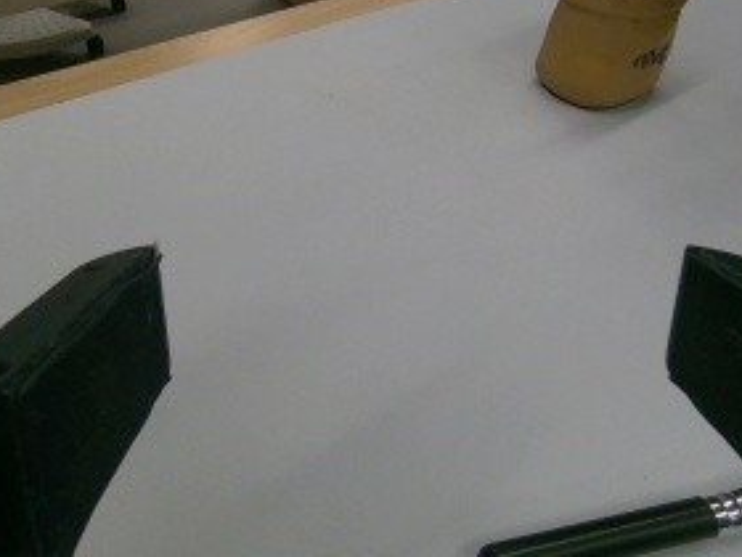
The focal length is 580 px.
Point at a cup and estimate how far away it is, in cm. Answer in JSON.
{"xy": [613, 22], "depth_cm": 33.3}
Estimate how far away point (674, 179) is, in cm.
31.7
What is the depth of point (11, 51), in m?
1.626
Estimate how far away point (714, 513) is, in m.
0.177
